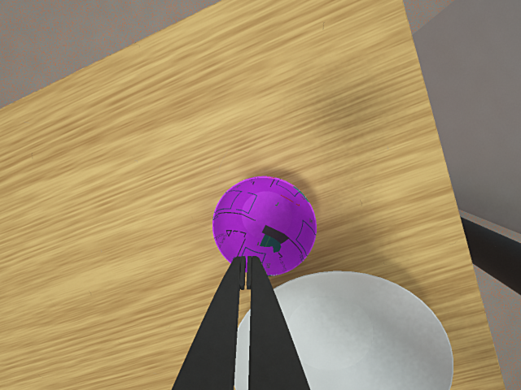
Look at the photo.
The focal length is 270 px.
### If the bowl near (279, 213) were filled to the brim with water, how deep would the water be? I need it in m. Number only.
0.041

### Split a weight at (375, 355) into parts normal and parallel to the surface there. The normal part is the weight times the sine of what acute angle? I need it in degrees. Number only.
54

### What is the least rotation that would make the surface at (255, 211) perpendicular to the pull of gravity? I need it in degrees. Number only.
0

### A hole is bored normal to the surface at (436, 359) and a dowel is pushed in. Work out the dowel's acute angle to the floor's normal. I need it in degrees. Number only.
48

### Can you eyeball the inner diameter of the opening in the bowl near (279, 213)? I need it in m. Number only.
0.093

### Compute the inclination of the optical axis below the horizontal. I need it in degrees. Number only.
77

